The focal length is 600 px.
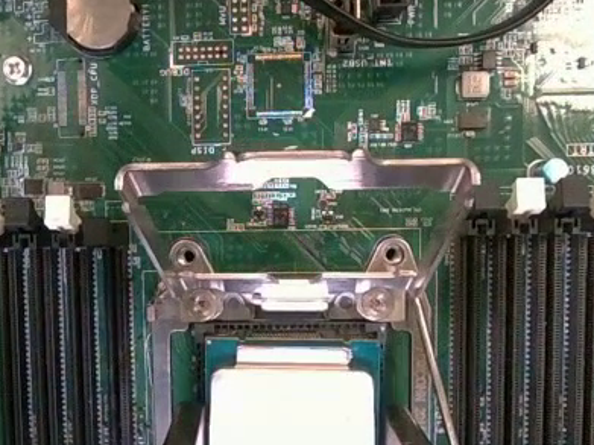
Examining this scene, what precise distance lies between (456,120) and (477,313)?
52 mm

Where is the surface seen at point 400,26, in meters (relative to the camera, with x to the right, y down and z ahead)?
(0.027, -0.052, 0.166)

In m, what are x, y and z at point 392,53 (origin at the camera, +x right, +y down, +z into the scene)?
(0.025, -0.045, 0.166)

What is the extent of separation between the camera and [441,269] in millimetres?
165

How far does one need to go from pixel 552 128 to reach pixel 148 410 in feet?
0.441

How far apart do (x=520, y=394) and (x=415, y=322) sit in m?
0.034

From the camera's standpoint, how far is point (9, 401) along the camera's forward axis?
161mm

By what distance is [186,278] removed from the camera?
6.33 inches

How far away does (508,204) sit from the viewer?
0.156 meters

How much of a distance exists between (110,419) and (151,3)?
117 millimetres

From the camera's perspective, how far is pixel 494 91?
0.167 meters

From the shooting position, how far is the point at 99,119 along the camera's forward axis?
0.540 feet

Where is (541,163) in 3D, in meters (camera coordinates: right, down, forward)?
(0.065, -0.016, 0.167)

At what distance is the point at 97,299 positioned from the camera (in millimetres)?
163

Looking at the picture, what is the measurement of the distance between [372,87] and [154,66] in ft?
0.197

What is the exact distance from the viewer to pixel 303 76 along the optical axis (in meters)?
0.166

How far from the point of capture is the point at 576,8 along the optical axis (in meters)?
0.167
